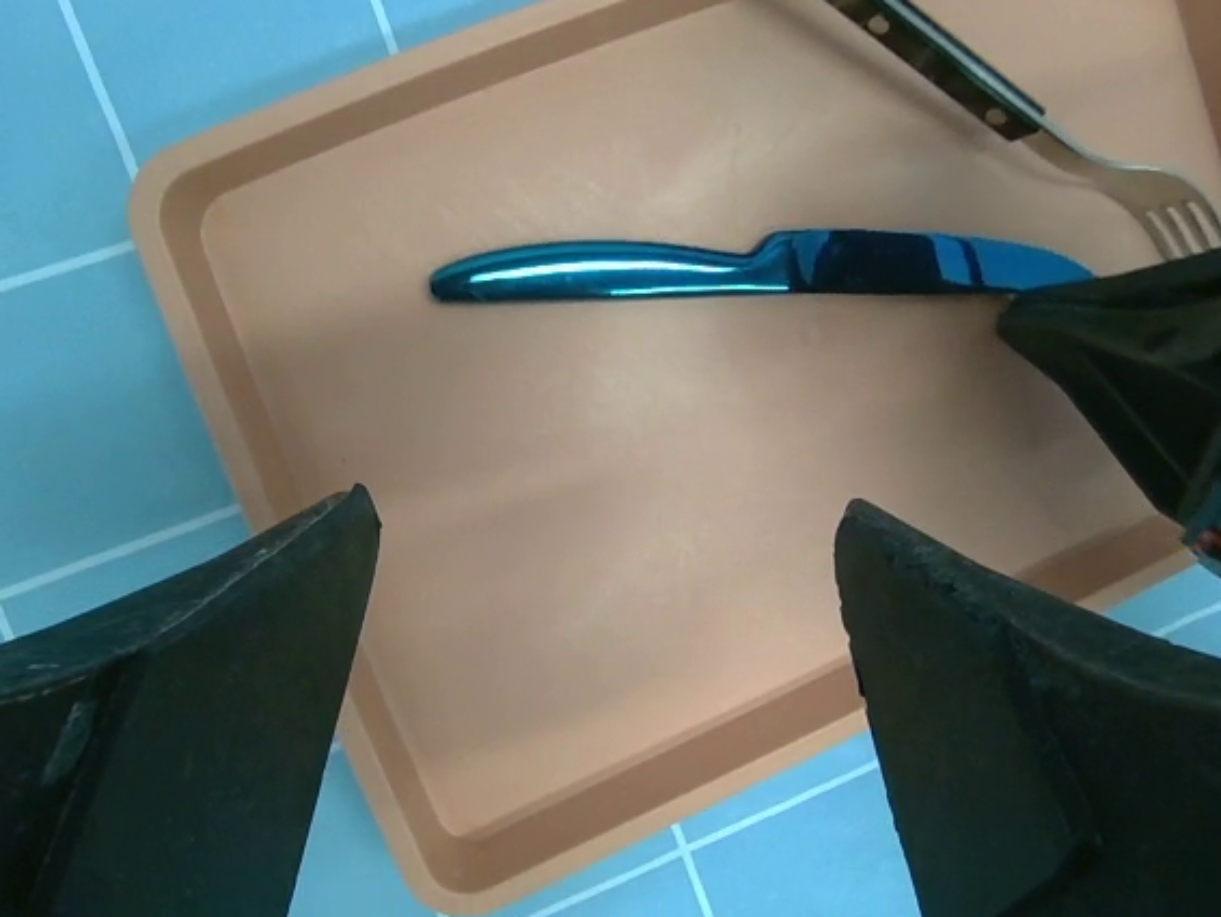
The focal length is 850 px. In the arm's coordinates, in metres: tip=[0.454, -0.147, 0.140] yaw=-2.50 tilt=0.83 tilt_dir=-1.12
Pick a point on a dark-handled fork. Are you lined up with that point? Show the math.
Dark-handled fork: at (950, 67)
Where the gripper would land if lowered straight down: (533, 448)
Gap right in the picture ≈ 0.116 m
Gap up in the picture ≈ 0.110 m
Picture right, in the arm's axes = (cos(yaw), sin(yaw)) = (cos(-2.50), sin(-2.50)) = (-0.801, -0.598)
Picture up, in the arm's axes = (-sin(yaw), cos(yaw)) = (0.598, -0.801)
Move = gap right × picture right + gap up × picture up = 0.116 × (-0.801, -0.598) + 0.110 × (0.598, -0.801) = (-0.027, -0.157) m
Target = tip + move = (0.454, -0.147) + (-0.027, -0.157) = (0.427, -0.304) m
Length of the move = √((-0.027)² + (-0.157)²) = 0.159 m
Lined up (within 0.02 m)? 0.159 ≥ 0.02, so no
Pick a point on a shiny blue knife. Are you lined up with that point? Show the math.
Shiny blue knife: at (753, 268)
Where the gripper would land if lowered straight down: (533, 448)
Gap right in the picture ≈ 0.065 m
Gap up in the picture ≈ 0.054 m
Picture right, in the arm's axes = (cos(yaw), sin(yaw)) = (cos(-2.50), sin(-2.50)) = (-0.801, -0.598)
Picture up, in the arm's axes = (-sin(yaw), cos(yaw)) = (0.598, -0.801)
Move = gap right × picture right + gap up × picture up = 0.065 × (-0.801, -0.598) + 0.054 × (0.598, -0.801) = (-0.020, -0.082) m
Target = tip + move = (0.454, -0.147) + (-0.020, -0.082) = (0.434, -0.229) m
Length of the move = √((-0.020)² + (-0.082)²) = 0.084 m
Lined up (within 0.02 m)? 0.084 ≥ 0.02, so no
